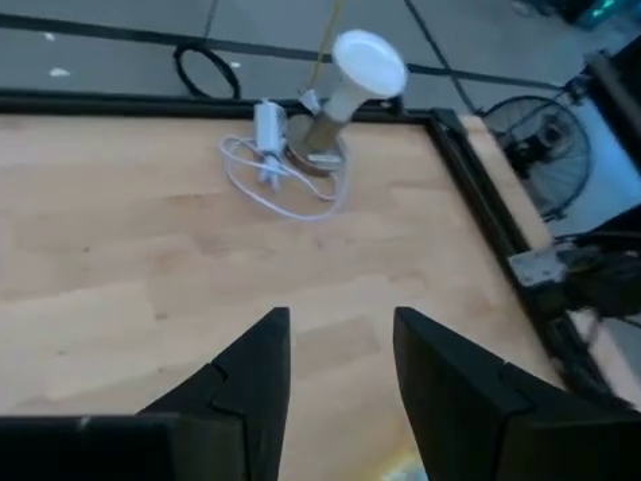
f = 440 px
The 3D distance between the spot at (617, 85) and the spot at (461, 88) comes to 194 cm.
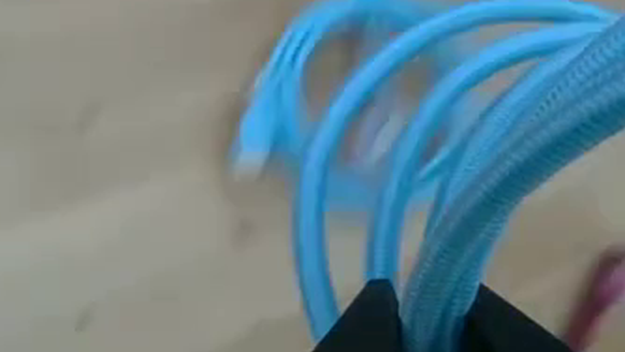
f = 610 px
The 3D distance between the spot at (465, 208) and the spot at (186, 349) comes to 26 cm.
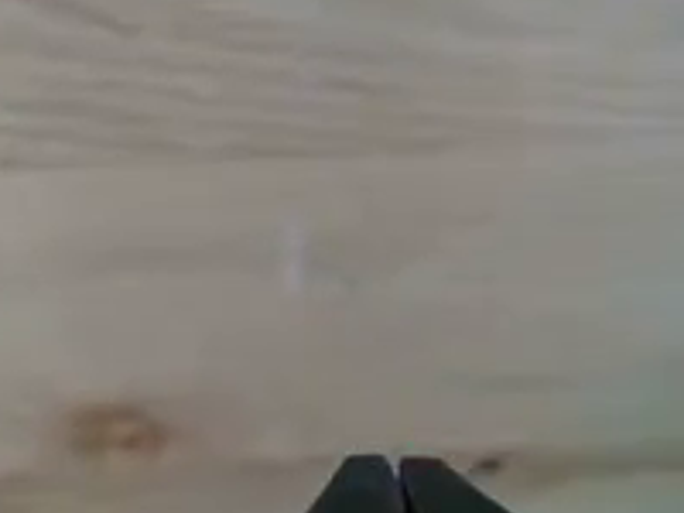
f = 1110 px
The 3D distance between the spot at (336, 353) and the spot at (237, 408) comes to 2 cm.
